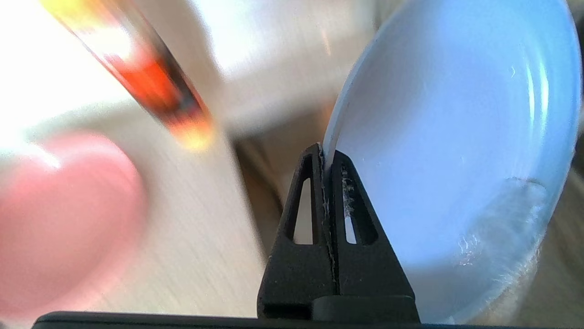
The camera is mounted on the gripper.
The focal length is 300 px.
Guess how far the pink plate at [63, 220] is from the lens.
380 mm
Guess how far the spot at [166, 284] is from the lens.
312 mm
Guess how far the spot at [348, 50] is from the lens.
421 mm
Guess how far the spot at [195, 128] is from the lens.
343 mm
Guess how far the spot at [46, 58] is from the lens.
343 mm
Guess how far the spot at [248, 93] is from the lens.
414 mm
